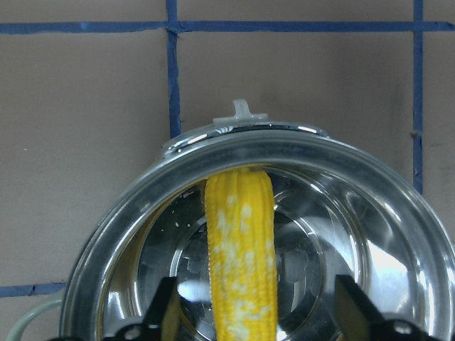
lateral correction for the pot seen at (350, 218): right
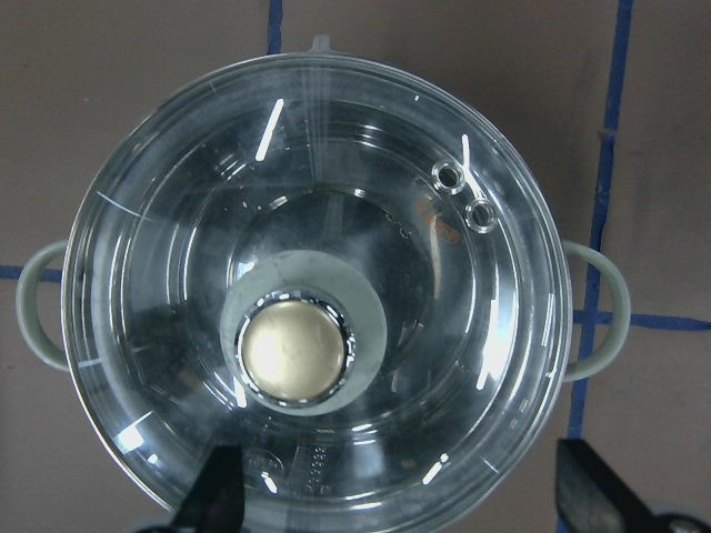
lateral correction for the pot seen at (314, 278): left
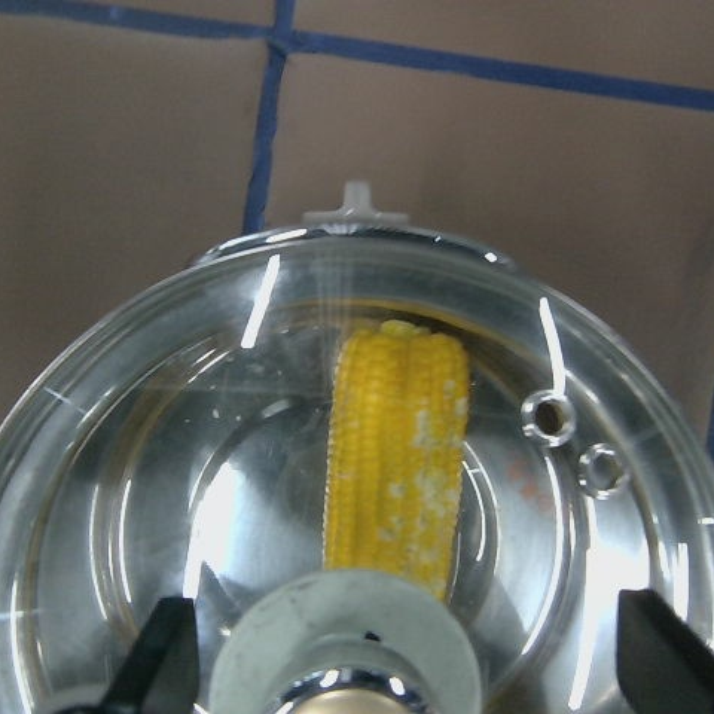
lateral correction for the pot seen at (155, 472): left
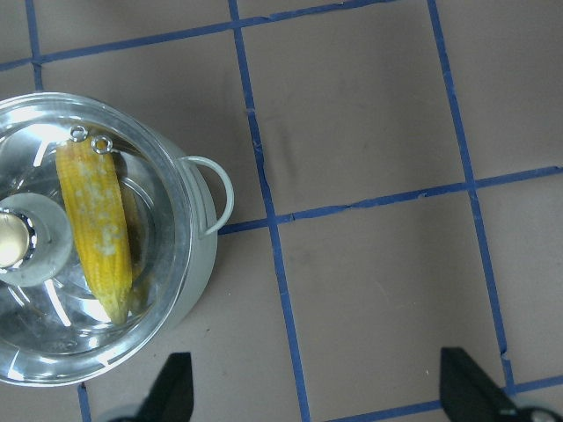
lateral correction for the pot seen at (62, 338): left
